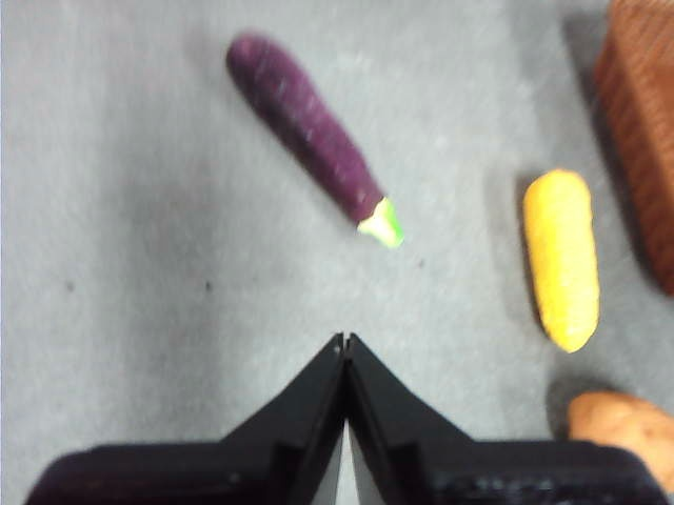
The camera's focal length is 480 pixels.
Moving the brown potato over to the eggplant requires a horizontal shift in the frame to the left.
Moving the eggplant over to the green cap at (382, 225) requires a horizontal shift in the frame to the right.
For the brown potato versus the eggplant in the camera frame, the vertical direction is down.
